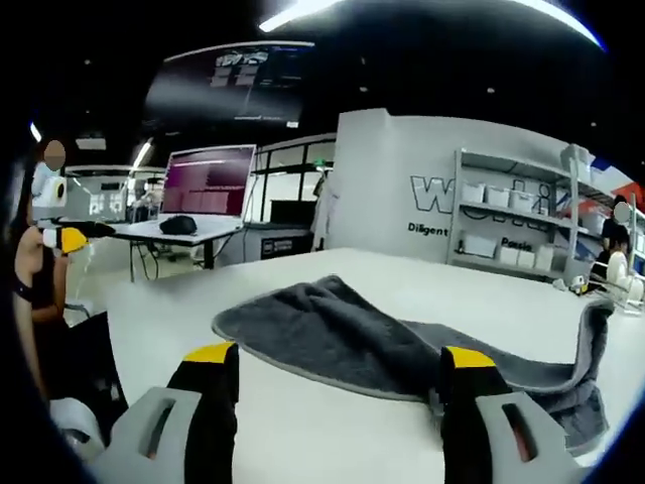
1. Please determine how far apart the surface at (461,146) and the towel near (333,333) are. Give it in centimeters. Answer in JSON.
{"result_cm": 301.8}
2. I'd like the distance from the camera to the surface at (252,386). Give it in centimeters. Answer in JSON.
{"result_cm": 17.6}
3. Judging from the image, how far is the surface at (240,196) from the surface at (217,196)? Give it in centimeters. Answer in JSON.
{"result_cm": 8.0}
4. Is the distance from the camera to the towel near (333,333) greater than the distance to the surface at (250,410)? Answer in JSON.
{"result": true}
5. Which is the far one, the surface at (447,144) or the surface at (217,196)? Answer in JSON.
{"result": "surface at (447,144)"}
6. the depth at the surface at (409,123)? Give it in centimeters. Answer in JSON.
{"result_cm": 254.9}
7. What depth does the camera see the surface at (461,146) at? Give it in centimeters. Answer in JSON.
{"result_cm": 225.7}
